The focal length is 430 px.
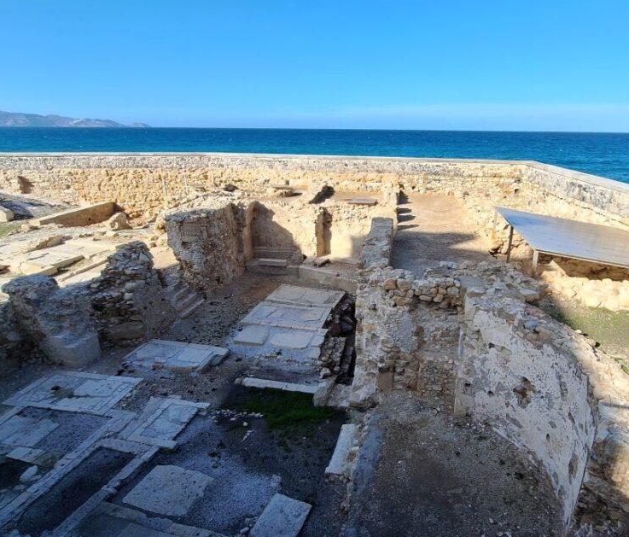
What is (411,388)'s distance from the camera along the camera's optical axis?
6949mm

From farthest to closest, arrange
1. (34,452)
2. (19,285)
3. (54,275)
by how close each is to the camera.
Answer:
(54,275) > (19,285) > (34,452)

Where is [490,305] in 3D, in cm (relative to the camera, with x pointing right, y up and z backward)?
(232, -49, -571)

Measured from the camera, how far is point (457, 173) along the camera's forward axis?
17336 millimetres

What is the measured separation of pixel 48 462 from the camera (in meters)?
6.14

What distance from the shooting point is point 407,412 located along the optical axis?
6445 millimetres

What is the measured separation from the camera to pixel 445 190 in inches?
683

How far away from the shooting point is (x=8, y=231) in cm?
1647

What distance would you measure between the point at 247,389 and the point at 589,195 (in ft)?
29.4

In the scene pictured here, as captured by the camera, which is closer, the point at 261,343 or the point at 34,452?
the point at 34,452

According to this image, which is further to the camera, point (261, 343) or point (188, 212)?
point (188, 212)

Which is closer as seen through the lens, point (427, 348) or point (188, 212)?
point (427, 348)

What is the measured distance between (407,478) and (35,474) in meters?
5.11

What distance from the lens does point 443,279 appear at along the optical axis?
6.48 meters

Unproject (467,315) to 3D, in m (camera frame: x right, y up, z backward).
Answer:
(2.16, -0.67, -6.13)

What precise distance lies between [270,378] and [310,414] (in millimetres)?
1614

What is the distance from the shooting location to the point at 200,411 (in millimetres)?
7436

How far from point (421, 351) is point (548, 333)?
2.18 meters

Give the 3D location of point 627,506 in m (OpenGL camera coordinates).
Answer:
(2.48, -1.89, -3.38)

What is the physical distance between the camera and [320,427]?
7015 millimetres

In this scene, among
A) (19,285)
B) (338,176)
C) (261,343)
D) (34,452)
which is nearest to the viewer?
(34,452)

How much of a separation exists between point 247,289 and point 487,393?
9.01 m

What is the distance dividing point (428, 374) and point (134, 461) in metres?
4.62
